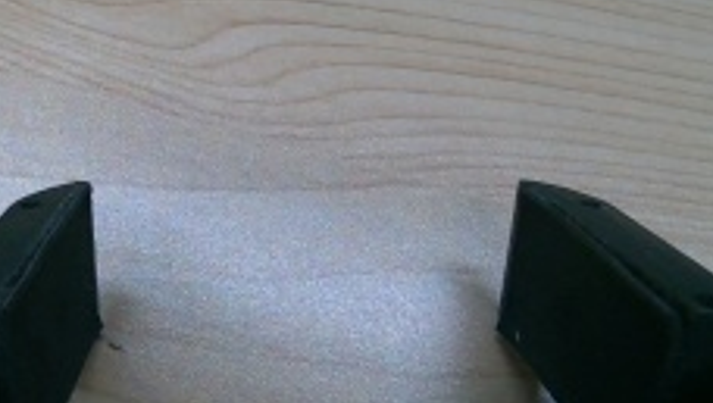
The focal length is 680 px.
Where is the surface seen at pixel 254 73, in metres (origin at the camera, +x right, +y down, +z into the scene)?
(-0.019, -0.024, 0.128)

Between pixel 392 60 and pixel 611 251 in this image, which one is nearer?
pixel 611 251

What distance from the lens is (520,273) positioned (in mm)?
90

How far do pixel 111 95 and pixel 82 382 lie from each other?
53mm

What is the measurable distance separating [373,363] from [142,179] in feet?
0.161

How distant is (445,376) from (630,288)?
4.0cm

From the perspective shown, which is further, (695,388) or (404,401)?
(404,401)

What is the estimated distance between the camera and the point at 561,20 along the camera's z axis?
5.66 inches

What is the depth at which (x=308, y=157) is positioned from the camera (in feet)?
0.393

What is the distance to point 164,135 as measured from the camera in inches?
4.65

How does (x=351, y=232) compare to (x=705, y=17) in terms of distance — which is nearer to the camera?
(x=351, y=232)

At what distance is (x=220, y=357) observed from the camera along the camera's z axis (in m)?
0.101

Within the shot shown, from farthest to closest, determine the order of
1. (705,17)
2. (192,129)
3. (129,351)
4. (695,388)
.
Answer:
(705,17)
(192,129)
(129,351)
(695,388)

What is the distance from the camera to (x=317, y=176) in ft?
0.388

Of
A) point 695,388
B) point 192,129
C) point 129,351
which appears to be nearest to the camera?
point 695,388

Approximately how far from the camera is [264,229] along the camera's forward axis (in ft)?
0.368

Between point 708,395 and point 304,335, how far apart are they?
0.054 meters

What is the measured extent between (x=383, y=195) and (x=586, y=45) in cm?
5.5

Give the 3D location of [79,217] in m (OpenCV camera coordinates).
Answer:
(-0.035, 0.002, 0.081)

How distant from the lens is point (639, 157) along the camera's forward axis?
0.129 meters

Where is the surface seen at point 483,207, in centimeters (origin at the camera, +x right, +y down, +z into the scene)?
(2.1, 0.1, 12.0)

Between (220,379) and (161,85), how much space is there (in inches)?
2.21

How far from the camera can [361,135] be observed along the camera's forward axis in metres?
0.124
